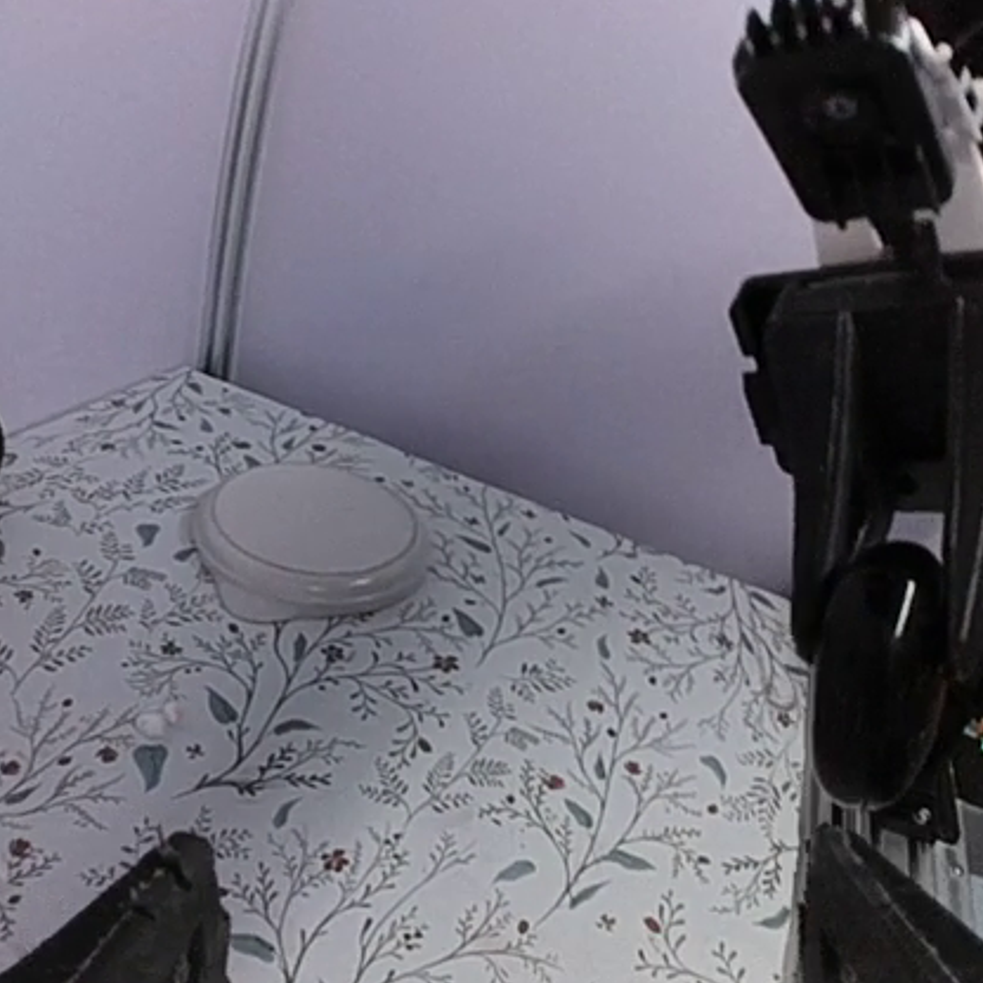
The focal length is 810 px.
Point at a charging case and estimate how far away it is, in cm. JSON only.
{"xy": [298, 542], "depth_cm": 56.4}
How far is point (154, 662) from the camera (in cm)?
45.3
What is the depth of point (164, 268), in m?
0.759
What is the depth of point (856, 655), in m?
0.135
